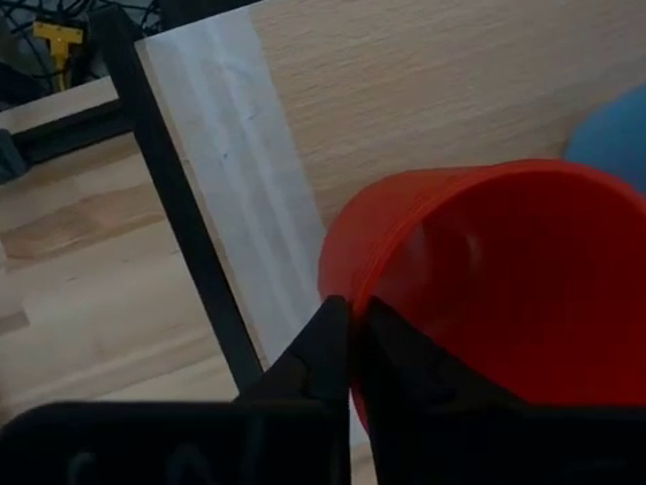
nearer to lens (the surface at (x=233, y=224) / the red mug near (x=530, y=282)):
The red mug near (x=530, y=282)
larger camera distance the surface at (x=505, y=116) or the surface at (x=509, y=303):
The surface at (x=505, y=116)
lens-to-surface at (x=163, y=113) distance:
17 cm
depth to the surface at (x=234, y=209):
18 cm
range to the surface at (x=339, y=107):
18 cm
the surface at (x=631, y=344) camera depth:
12 cm
